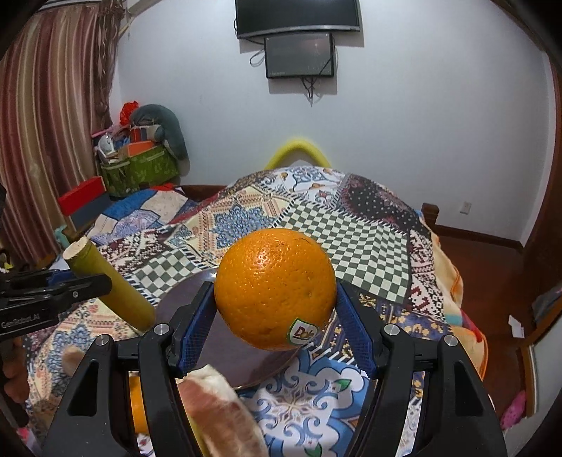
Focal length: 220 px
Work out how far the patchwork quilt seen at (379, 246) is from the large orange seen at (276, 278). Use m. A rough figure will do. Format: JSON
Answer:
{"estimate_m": 0.32}
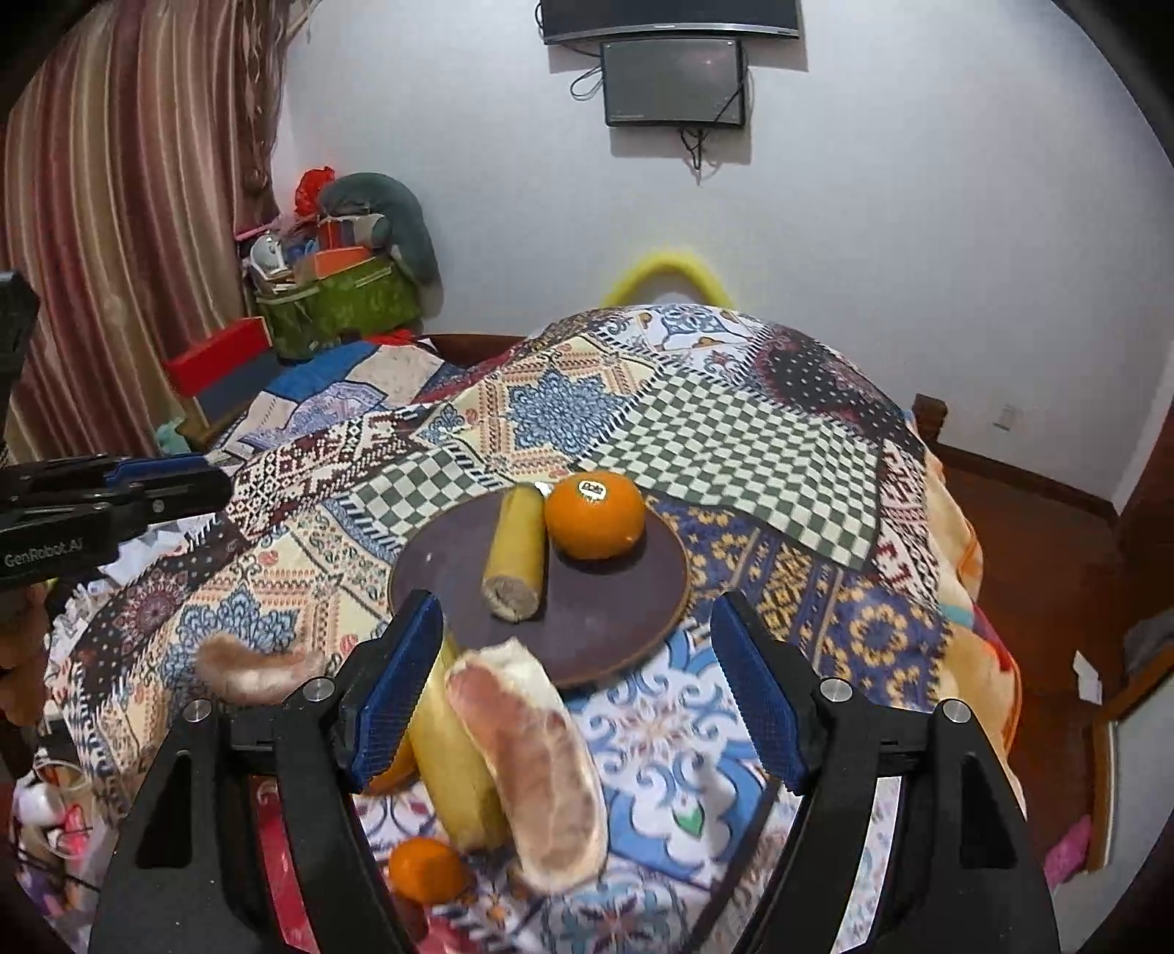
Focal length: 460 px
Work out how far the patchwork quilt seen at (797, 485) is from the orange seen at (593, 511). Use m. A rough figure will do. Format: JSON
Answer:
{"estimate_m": 0.19}
